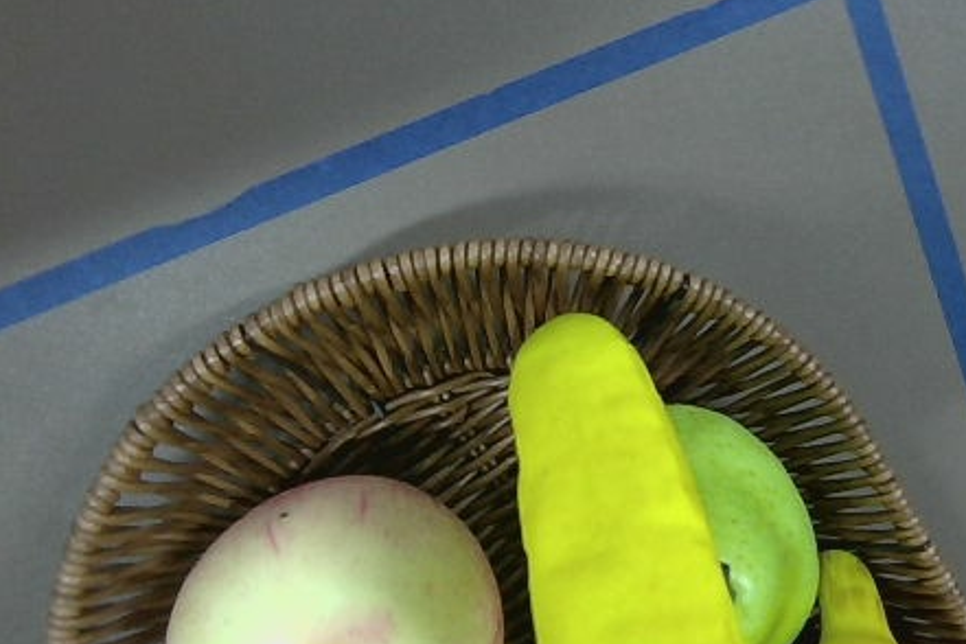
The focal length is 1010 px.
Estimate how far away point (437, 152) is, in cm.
28.3
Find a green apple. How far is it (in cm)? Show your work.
Position in the image: (765, 539)
Opposite edges: (723, 415), (795, 635)
Size in pixels = sqrt((795 - 723)**2 + (635 - 415)**2) = 231 px
True size ~ 6.0 cm
Distance = focal length * true size / size in pixels = 1010 * 6.0 / 231 = 26.2 cm
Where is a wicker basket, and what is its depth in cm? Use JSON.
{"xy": [371, 371], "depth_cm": 27.7}
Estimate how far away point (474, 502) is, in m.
0.29
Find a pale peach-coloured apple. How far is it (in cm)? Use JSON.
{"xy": [336, 642], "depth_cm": 23.3}
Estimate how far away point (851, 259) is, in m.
0.31
